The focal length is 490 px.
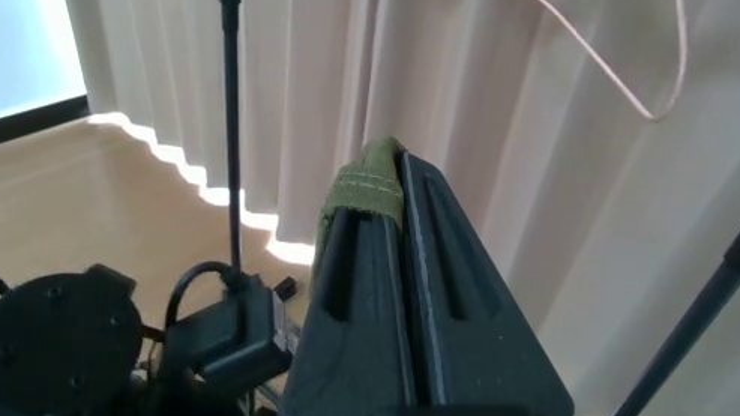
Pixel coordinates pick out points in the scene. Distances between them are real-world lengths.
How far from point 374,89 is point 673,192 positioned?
513 mm

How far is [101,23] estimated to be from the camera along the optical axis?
1304mm

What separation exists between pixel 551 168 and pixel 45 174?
4.713 ft

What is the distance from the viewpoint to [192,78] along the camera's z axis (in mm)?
1193

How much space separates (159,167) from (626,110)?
131.8 cm

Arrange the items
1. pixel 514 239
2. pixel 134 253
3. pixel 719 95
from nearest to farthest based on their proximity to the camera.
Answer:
pixel 719 95 < pixel 514 239 < pixel 134 253

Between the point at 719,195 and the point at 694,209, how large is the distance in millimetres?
39

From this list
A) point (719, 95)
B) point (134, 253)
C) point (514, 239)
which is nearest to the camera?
point (719, 95)

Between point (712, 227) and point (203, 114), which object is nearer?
point (712, 227)

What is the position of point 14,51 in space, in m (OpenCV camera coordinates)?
(-1.211, -0.531, 1.598)

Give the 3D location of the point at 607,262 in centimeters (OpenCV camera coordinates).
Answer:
(41.0, 9.3, 85.6)

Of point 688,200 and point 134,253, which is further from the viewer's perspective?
point 134,253

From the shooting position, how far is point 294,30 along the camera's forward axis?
925 millimetres

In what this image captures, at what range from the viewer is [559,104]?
76.1 cm

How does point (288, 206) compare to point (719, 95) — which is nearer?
point (719, 95)

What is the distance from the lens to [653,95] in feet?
2.245

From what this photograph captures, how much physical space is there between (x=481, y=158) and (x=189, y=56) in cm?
74.6

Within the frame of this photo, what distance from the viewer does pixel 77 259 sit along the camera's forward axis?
122.9 centimetres

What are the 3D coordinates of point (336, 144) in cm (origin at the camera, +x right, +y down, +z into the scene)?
(-7.1, -13.6, 104.8)

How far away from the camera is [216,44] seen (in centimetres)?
111.9

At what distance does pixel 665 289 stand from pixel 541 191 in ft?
0.840

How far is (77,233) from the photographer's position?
1.289 meters

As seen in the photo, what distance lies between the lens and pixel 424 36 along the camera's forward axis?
811 millimetres
